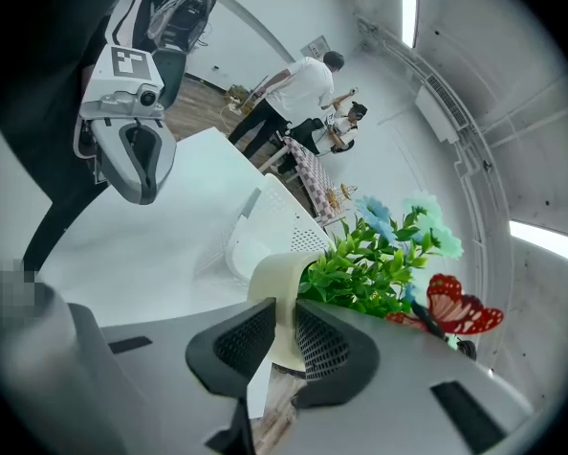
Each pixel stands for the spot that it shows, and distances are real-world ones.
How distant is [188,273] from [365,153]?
3044mm

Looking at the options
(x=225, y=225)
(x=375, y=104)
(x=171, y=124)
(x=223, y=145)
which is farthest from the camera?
(x=375, y=104)

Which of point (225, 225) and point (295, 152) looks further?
point (295, 152)

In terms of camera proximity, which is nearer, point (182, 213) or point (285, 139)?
point (182, 213)

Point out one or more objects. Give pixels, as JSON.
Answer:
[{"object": "red butterfly pick", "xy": [457, 308]}]

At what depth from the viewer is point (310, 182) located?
1.414m

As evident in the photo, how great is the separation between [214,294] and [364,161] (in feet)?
9.776

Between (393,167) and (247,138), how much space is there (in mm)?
2600

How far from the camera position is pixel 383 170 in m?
2.204

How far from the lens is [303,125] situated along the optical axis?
250.8 centimetres

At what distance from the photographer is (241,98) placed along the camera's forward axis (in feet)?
6.917

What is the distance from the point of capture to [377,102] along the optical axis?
190.3cm

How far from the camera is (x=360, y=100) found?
204.6 centimetres

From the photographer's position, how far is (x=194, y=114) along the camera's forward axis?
1.398m

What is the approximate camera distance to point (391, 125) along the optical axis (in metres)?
1.909

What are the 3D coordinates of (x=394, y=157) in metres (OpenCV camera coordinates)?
(1.969, -1.243, 2.046)

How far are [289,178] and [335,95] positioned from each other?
2.104 meters

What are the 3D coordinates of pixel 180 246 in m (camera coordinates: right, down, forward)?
(-0.250, 0.047, 0.306)
